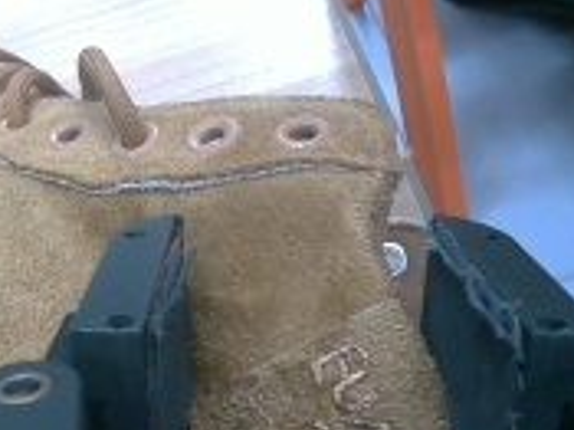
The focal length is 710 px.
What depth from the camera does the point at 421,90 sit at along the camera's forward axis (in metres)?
0.201

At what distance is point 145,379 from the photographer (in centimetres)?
7.8

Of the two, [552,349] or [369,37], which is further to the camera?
[369,37]

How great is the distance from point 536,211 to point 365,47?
0.087 m

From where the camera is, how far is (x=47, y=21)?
31.5cm

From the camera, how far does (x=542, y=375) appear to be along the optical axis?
0.260 feet

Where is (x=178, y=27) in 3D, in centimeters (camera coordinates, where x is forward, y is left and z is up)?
(30.0, 4.5, 7.6)

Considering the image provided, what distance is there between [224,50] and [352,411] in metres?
0.214

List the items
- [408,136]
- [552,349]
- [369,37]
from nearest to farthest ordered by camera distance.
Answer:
[552,349] < [408,136] < [369,37]

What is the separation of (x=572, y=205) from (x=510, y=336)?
0.152 m

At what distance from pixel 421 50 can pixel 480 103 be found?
6.0 centimetres

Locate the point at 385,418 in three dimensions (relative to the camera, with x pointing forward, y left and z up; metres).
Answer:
(0.098, -0.014, -0.029)

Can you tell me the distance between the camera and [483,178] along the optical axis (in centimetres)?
23.0

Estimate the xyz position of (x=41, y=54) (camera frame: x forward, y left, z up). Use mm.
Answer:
(304, 104, 67)

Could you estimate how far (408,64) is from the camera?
206 mm

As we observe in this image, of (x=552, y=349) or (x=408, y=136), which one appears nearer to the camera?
(x=552, y=349)

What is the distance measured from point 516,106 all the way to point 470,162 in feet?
0.091

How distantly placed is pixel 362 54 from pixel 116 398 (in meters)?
0.209

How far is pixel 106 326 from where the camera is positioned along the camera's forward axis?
78 millimetres

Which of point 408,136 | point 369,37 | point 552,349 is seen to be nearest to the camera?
point 552,349

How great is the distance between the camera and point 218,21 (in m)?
0.299

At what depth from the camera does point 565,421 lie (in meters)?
0.079
